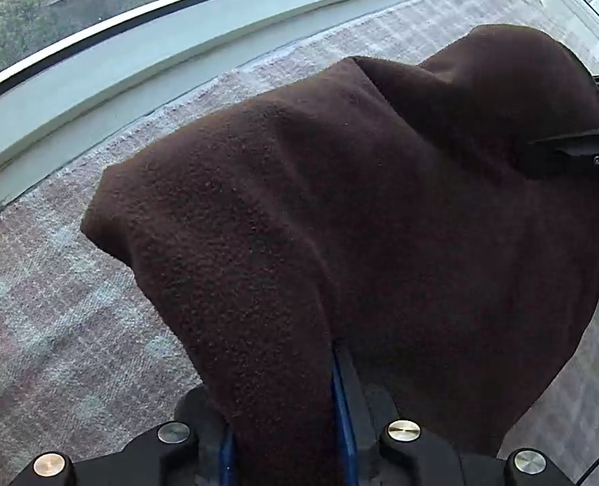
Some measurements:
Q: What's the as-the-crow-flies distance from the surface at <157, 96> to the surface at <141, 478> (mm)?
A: 242 mm.
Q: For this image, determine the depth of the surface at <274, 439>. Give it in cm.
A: 9.2 cm.
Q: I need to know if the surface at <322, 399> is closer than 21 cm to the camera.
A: Yes.
